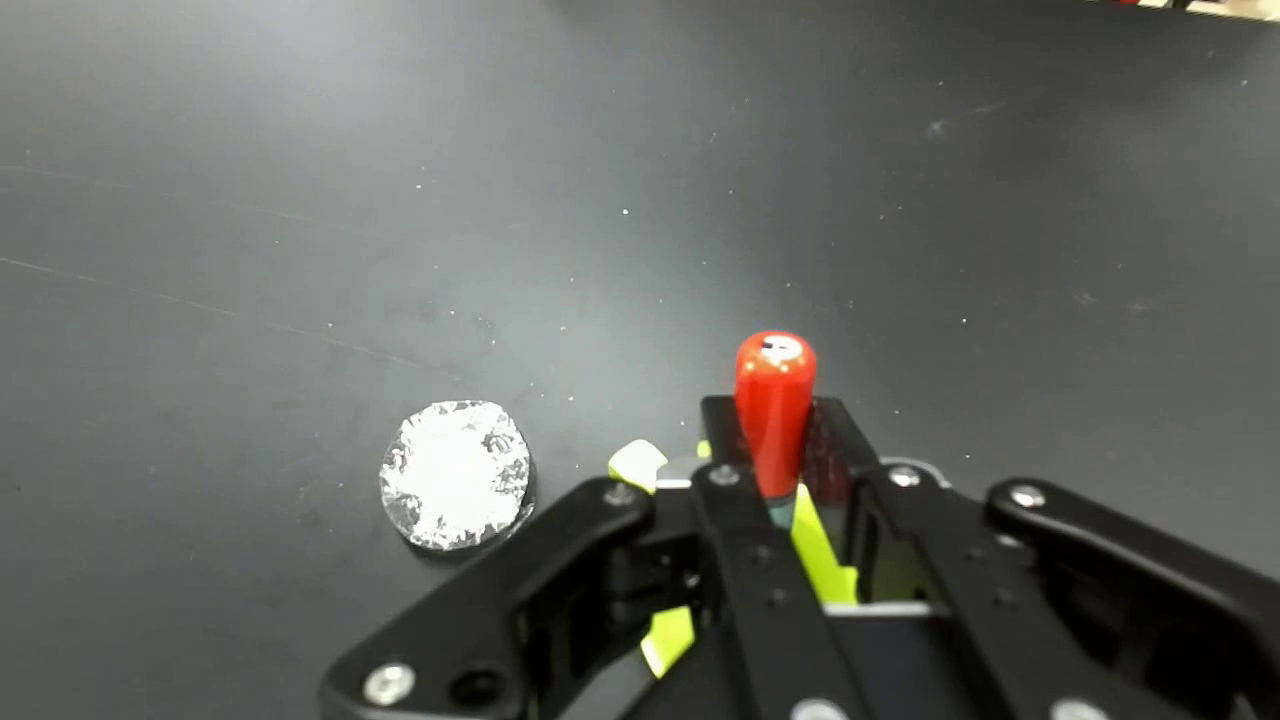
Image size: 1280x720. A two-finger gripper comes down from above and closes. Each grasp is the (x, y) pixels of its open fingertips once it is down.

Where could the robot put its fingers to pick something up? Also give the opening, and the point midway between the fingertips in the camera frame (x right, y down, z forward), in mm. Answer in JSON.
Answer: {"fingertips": [[393, 549], [526, 410]], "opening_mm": 90, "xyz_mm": [-88, 55, 357]}

